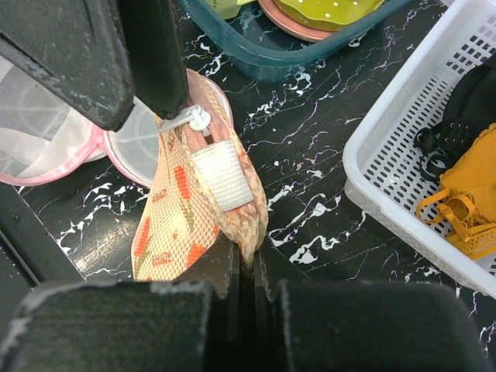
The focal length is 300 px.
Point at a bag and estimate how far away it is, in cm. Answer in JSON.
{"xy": [469, 112], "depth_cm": 38.3}
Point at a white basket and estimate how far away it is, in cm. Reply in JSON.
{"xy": [393, 154], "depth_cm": 41.1}
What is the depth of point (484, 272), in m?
0.27
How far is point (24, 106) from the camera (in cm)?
36.1
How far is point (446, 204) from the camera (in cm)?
37.1
